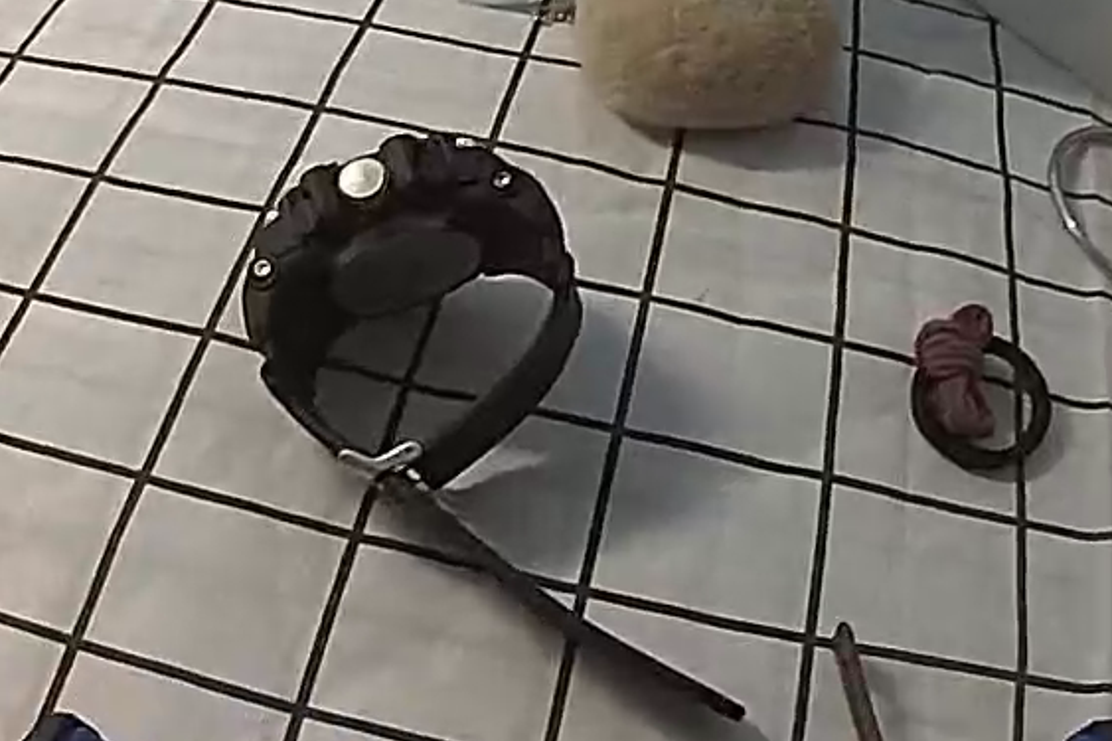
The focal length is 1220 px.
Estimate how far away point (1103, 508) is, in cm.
26.2
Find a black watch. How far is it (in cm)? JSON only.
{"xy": [401, 226], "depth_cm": 23.0}
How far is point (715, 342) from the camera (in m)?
0.28
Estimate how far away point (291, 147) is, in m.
0.30
